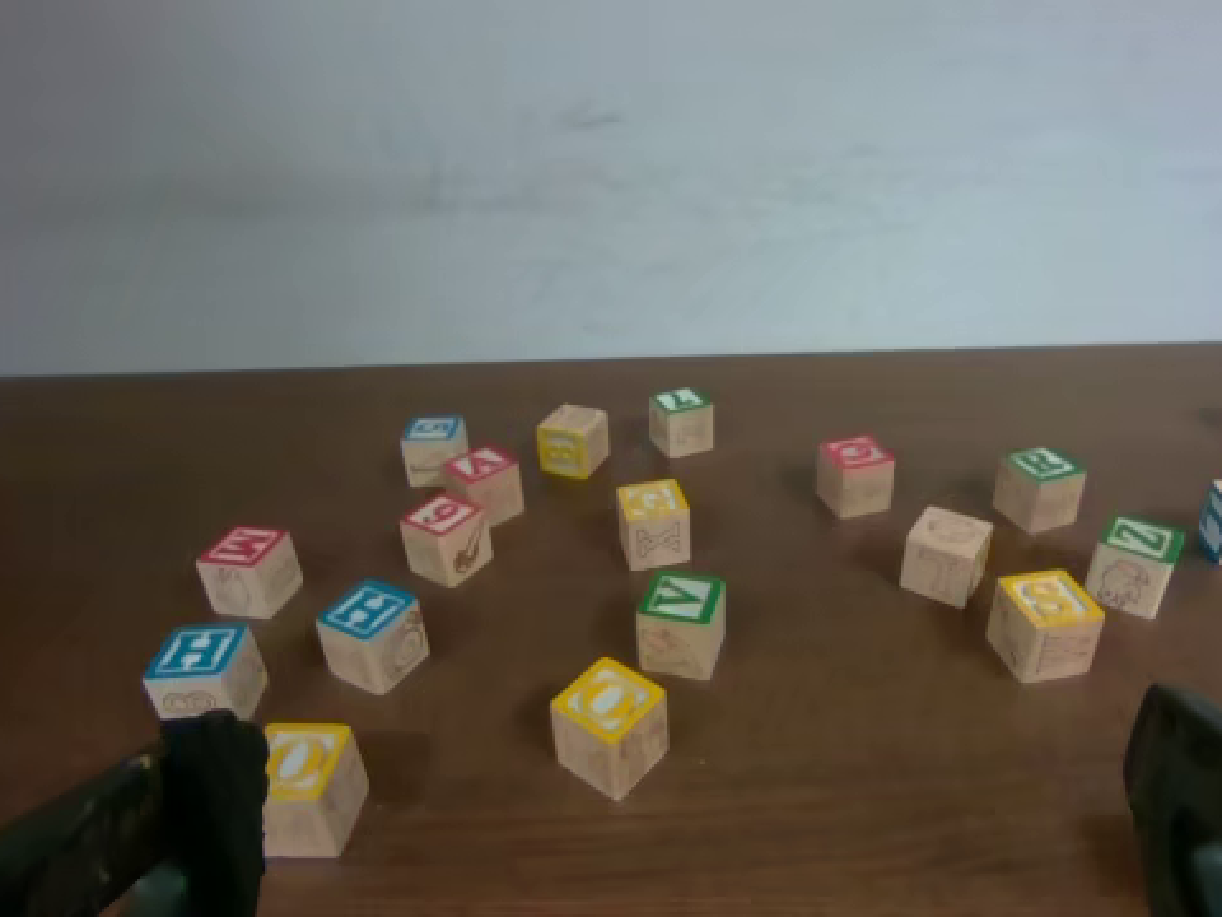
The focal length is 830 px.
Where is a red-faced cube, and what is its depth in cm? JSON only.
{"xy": [446, 526], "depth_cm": 39.5}
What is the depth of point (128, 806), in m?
0.072
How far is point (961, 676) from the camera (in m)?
0.334
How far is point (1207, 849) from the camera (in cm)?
7.7
